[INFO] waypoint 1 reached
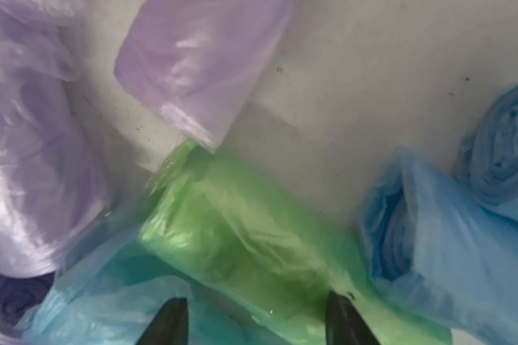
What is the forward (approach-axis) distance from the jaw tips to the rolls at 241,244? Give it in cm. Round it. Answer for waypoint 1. 1 centimeter.
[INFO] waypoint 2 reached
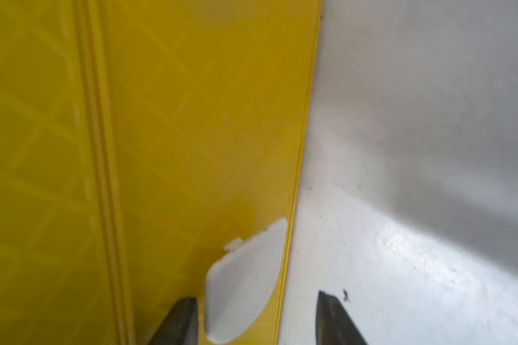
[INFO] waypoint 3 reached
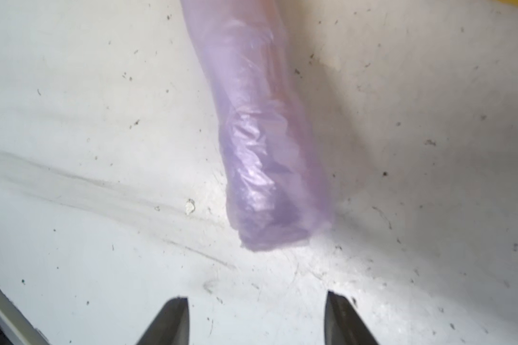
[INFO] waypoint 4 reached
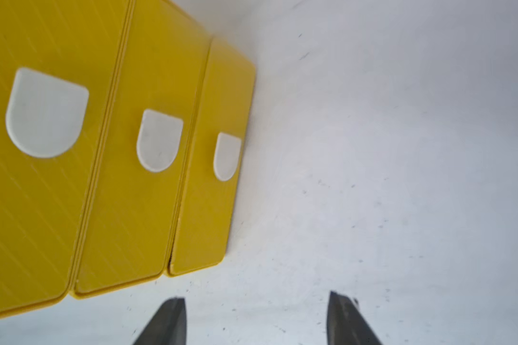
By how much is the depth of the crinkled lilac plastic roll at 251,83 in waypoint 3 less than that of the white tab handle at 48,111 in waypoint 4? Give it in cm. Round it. 4 centimeters.
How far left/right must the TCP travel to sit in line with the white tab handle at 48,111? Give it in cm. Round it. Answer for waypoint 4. Left by 11 centimeters.
